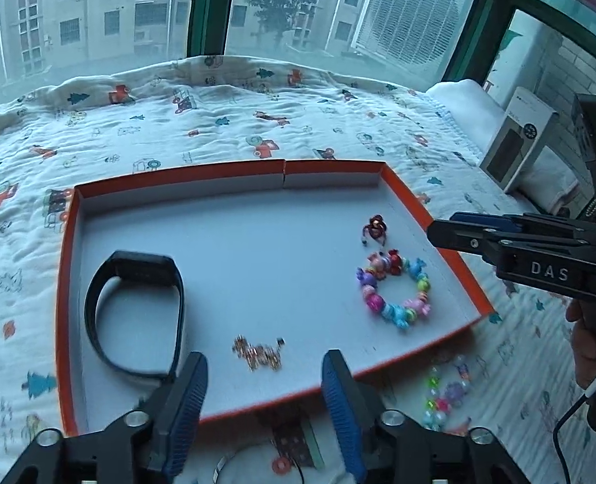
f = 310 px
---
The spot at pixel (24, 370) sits 126 mm from the camera.
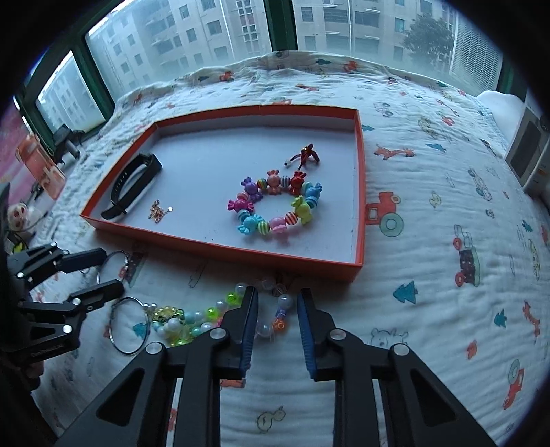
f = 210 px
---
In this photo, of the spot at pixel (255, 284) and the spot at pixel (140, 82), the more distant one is the spot at pixel (140, 82).
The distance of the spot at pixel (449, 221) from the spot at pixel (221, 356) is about 196 mm.
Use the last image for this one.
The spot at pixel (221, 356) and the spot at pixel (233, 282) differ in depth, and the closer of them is the spot at pixel (221, 356).
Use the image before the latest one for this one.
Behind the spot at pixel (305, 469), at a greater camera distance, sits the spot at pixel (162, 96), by 223 mm.
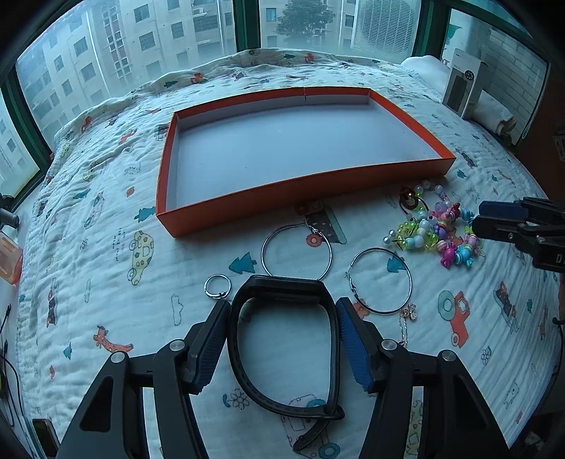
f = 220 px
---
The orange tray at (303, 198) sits 165 mm from the camera.
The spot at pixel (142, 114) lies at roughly 277 mm from the camera.
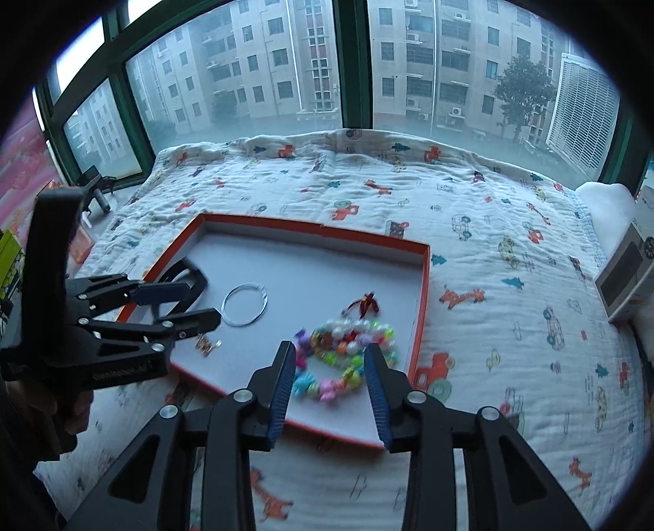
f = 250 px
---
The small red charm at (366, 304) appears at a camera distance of 219 mm.
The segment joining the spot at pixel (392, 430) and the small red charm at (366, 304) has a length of 155 mm.
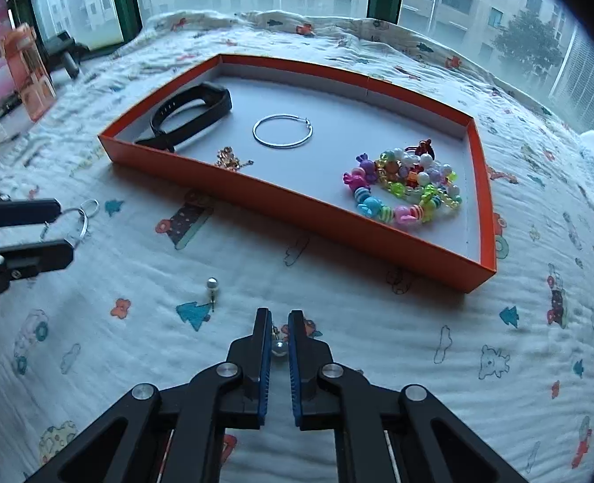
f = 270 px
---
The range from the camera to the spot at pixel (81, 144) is 213 mm.
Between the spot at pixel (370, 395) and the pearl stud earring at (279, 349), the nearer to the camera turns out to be the spot at pixel (370, 395).
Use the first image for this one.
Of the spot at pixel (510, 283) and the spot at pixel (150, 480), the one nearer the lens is the spot at pixel (150, 480).
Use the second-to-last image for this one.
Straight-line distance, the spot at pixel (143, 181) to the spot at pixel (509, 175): 941 mm.
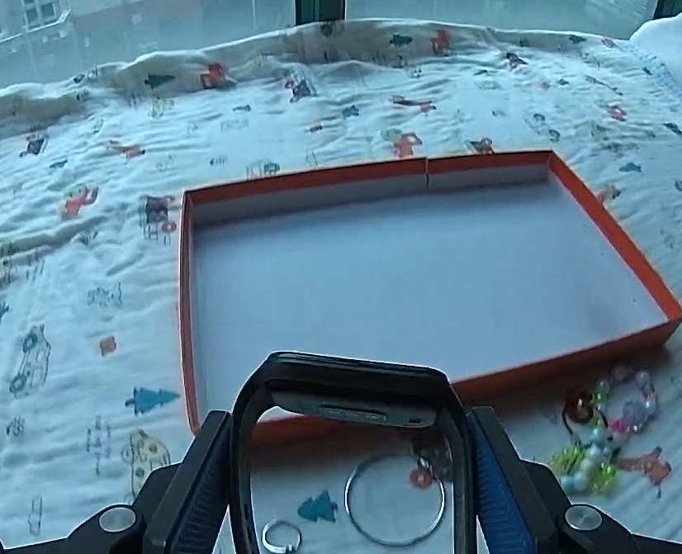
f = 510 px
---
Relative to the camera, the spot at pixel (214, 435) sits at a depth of 106 mm.
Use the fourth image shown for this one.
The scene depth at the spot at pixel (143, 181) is 572 mm.
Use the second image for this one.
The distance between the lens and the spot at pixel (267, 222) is 158 mm.
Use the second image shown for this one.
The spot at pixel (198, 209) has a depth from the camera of 179 mm.
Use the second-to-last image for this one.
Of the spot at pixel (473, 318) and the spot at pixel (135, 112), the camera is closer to the spot at pixel (473, 318).
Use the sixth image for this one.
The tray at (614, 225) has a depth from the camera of 331 mm.
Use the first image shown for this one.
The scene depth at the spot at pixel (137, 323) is 171 mm.
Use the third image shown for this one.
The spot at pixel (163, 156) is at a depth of 170 mm.
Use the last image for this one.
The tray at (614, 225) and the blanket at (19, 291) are 438 mm apart.
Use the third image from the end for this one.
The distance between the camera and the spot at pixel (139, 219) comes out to 383 mm.
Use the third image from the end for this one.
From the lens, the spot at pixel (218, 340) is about 218 mm away.
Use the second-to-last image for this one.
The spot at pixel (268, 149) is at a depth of 199 mm.
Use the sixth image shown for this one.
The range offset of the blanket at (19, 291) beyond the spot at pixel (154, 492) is 234 mm.
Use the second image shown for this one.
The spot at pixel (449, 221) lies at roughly 139 mm from the camera.
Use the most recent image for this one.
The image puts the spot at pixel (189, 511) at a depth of 81 mm.
